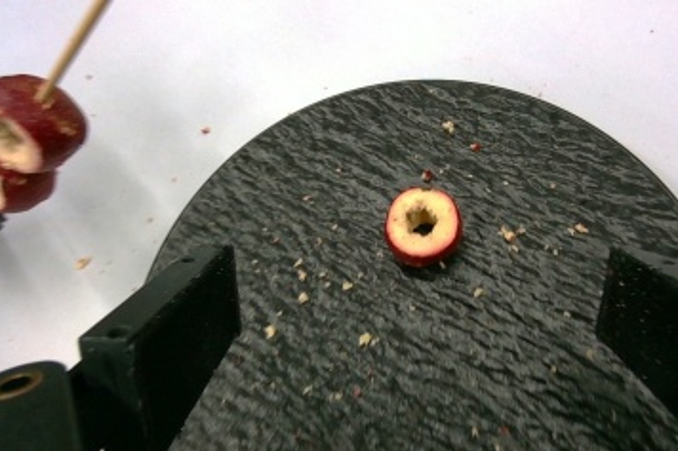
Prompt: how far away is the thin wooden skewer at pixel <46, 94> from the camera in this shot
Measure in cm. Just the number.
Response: 12.8

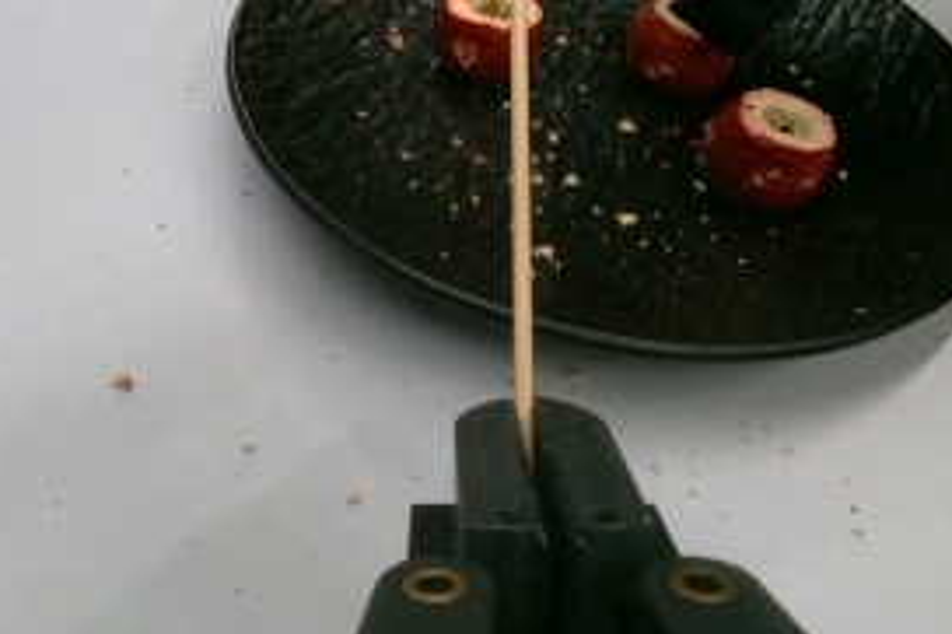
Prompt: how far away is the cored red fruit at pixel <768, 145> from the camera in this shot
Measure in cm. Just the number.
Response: 17.9

